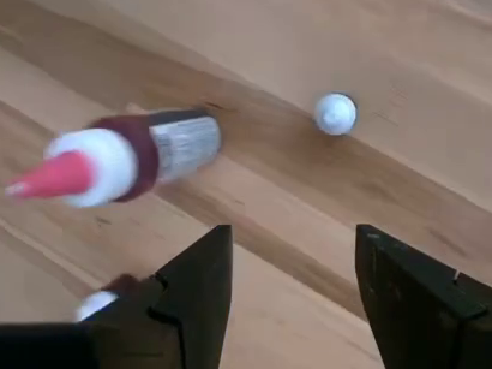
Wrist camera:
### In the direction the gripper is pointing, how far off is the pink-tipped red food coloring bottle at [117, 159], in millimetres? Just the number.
35

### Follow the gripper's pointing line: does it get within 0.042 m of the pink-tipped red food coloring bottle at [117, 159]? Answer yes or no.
no

